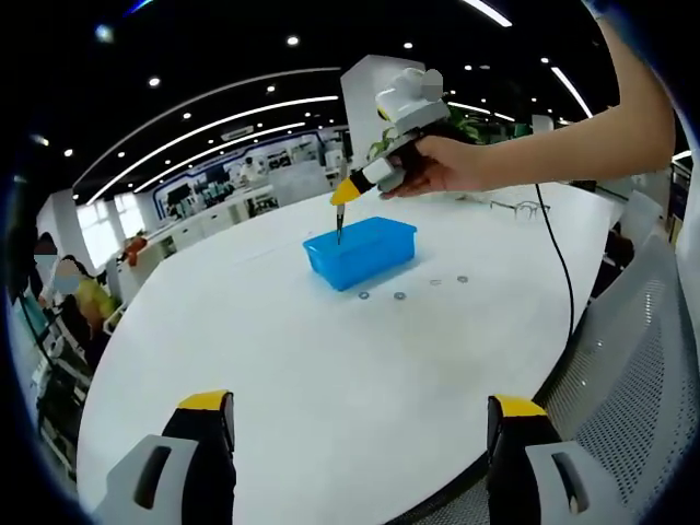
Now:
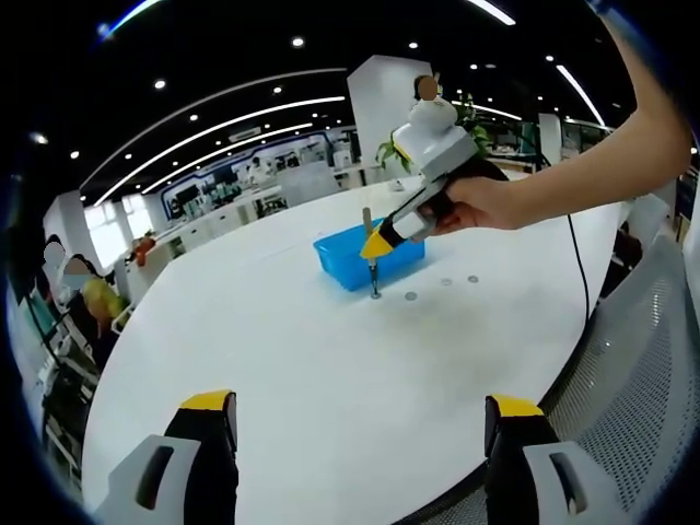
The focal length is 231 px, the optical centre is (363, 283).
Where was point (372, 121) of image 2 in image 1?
[364, 121]
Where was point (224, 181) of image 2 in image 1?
[216, 180]
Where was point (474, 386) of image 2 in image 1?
[462, 384]
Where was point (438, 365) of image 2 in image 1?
[426, 364]
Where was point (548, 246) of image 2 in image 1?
[538, 246]
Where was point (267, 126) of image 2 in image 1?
[260, 125]
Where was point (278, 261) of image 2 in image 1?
[269, 261]
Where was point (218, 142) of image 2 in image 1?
[210, 141]
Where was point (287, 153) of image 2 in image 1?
[279, 152]
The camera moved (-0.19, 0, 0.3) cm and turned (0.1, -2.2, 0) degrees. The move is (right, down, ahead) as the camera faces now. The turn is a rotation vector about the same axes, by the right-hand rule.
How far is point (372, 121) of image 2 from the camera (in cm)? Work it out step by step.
Match in image 1: (364, 121)
Lens distortion: too large to triangulate
Estimated depth: about 288.0 cm
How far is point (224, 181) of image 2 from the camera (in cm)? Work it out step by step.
Match in image 1: (216, 180)
Lens distortion: too large to triangulate
Estimated depth: about 417.7 cm
